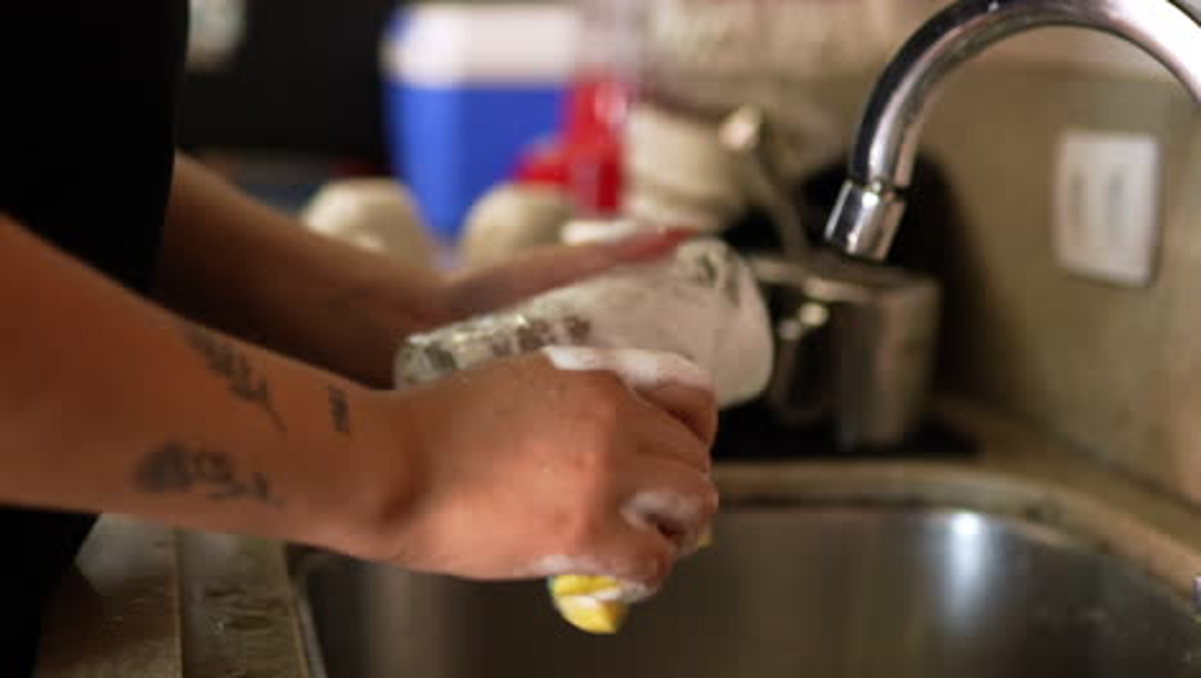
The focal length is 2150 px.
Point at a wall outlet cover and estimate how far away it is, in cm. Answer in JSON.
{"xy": [1107, 206], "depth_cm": 155.5}
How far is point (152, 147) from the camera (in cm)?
110.7
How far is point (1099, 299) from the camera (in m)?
1.588
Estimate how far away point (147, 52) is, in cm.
109.2
